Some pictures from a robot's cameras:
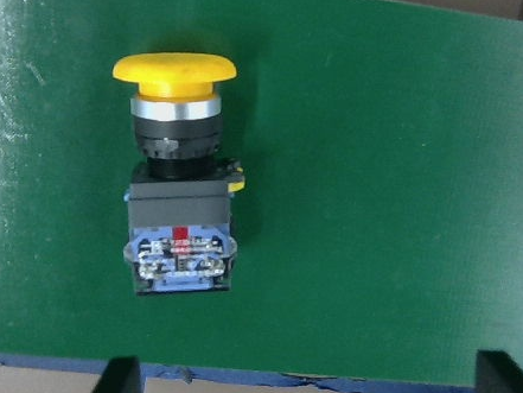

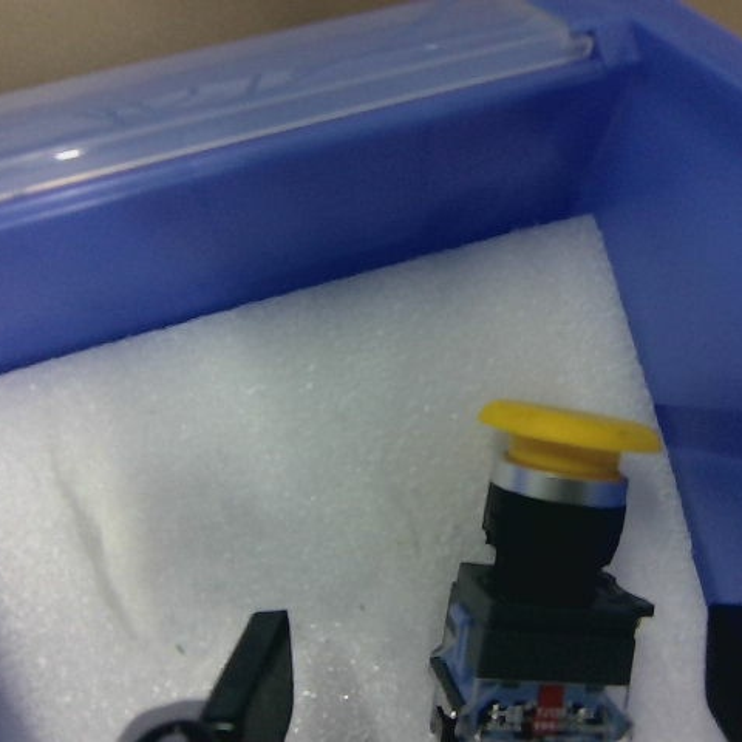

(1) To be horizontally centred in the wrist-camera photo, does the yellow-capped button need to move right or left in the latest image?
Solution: left
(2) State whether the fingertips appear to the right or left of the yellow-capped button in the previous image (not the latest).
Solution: right
